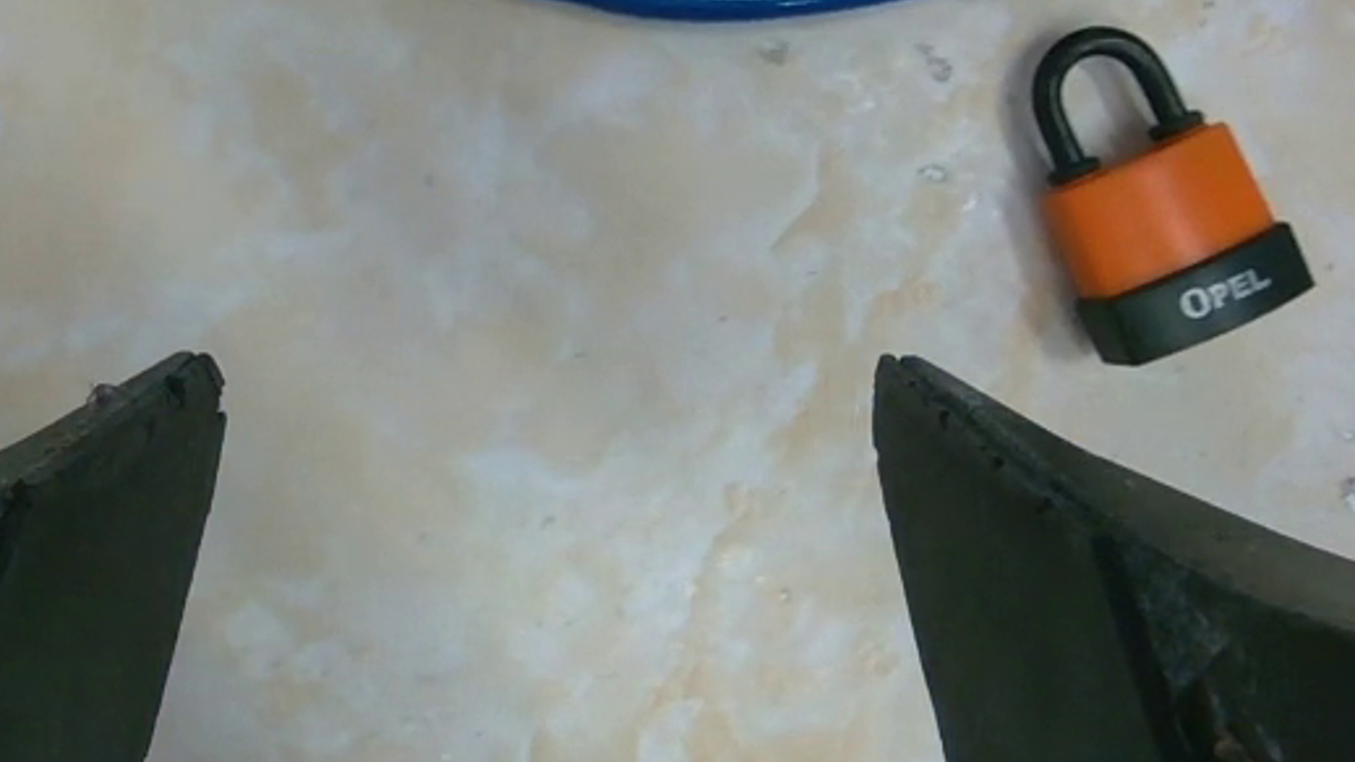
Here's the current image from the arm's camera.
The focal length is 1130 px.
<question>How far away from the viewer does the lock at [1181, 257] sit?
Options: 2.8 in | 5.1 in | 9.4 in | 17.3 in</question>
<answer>9.4 in</answer>
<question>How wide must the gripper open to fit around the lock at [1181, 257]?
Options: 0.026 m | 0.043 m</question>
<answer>0.043 m</answer>
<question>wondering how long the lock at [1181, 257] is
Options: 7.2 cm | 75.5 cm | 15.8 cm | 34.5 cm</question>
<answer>7.2 cm</answer>
